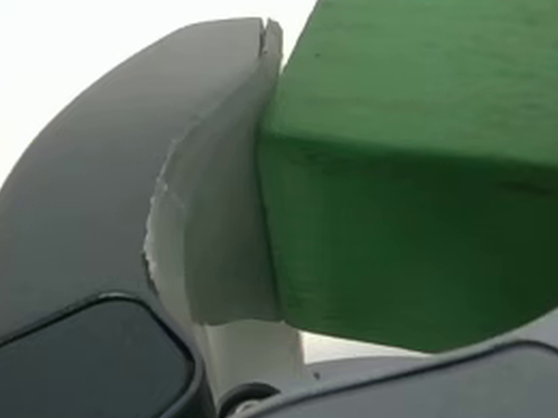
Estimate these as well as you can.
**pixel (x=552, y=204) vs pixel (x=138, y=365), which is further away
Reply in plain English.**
The more distant is pixel (x=552, y=204).

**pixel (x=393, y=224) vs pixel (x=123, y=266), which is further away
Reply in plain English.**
The more distant is pixel (x=393, y=224).

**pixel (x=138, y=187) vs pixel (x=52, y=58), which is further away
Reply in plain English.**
The more distant is pixel (x=52, y=58).

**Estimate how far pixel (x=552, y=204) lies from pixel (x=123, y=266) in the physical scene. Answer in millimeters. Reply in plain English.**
I get 48 millimetres.

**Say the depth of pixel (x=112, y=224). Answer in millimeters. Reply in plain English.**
82 millimetres or so.

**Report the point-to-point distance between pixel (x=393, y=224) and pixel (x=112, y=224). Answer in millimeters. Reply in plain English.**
Best guess: 36 millimetres.

